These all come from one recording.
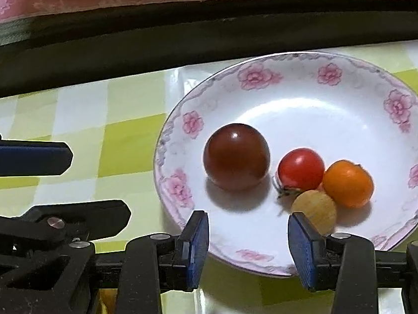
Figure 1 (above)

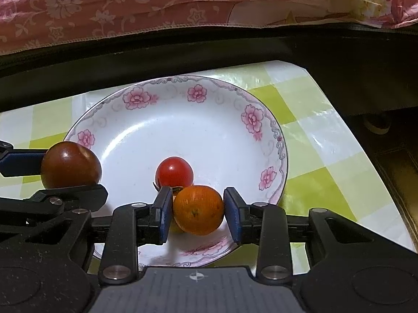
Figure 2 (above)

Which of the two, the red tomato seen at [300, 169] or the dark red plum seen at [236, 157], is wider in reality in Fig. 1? The dark red plum.
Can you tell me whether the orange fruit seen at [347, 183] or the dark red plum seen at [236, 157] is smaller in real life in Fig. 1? The orange fruit.
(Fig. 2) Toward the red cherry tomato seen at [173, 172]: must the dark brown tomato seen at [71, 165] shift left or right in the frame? Right.
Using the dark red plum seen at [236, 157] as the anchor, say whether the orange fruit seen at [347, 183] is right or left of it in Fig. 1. Right.
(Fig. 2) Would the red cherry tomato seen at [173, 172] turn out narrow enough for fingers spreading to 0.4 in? No.
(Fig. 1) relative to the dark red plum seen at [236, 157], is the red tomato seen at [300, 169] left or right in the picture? Right.
